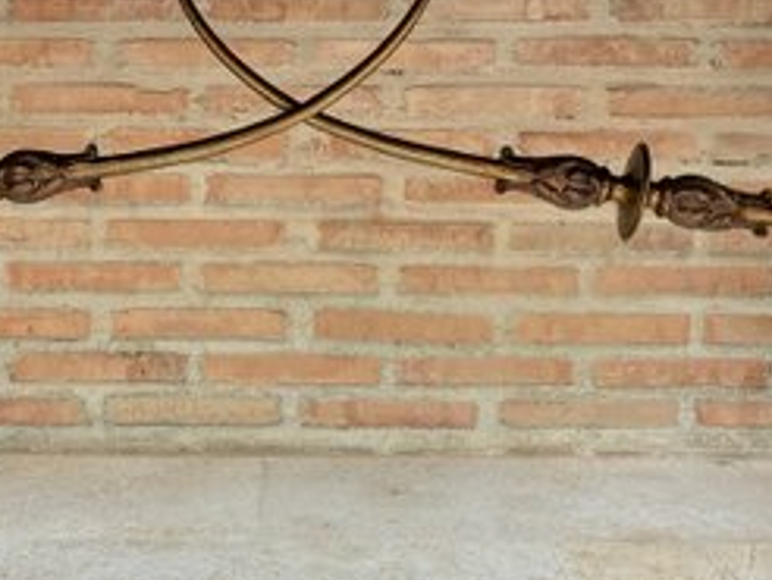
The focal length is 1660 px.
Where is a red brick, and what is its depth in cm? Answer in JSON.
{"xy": [607, 51], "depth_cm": 217.2}
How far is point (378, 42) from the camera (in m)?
2.17
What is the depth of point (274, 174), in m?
2.20
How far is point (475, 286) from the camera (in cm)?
220.4
